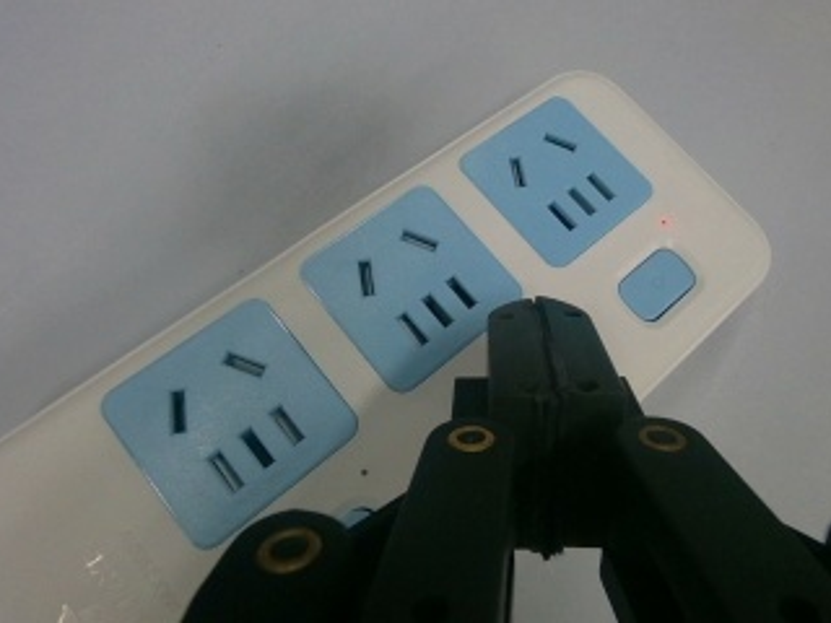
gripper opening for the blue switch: 0.4 inches
